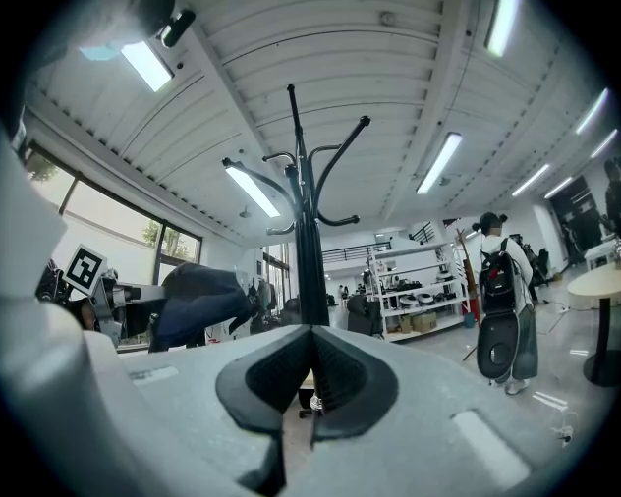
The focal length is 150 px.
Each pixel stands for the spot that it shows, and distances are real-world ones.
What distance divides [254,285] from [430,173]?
4.690 m

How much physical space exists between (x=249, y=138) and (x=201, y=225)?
2260 millimetres

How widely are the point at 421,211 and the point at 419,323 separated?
263.9 centimetres

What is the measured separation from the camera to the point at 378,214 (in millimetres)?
3357

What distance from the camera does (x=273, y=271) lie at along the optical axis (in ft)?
16.708

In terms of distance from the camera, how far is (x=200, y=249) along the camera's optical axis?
2.854m

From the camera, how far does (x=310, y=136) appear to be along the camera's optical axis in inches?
58.20

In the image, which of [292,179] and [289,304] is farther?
[289,304]

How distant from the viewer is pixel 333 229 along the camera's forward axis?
3.697 meters

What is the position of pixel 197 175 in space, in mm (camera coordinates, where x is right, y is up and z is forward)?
(-1607, 1052, 1727)

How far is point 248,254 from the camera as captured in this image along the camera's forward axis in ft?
13.897

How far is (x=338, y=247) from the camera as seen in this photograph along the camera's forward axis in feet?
20.288

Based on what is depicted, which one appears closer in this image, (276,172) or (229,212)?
(276,172)

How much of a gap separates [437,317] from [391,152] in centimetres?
345.4

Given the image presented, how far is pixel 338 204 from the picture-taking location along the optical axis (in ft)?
9.489

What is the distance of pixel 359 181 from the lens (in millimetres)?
2278

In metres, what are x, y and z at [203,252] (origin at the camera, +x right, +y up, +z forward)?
(-2.284, -0.083, 2.811)

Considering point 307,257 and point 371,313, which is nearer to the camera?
point 307,257

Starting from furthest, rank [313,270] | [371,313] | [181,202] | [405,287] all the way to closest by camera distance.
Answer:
[405,287] > [181,202] > [371,313] > [313,270]

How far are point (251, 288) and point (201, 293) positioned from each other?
13.473ft

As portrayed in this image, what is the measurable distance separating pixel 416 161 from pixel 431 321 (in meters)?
2.730

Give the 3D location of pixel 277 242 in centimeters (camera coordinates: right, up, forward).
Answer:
(-87.7, 17.1, 391.2)

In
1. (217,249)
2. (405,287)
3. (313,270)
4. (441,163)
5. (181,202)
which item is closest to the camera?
(313,270)
